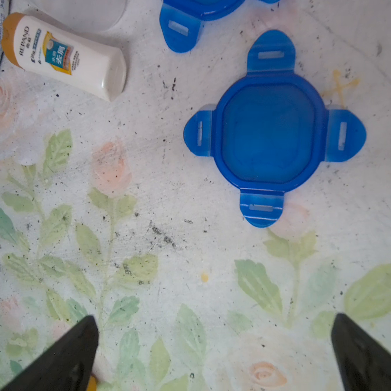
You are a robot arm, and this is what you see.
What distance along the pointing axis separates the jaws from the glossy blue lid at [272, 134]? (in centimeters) 11.4 centimeters.
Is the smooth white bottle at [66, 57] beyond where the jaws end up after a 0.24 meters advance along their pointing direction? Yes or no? No.
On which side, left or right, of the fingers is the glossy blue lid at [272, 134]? Right.
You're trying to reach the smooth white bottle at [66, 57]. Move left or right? Left.
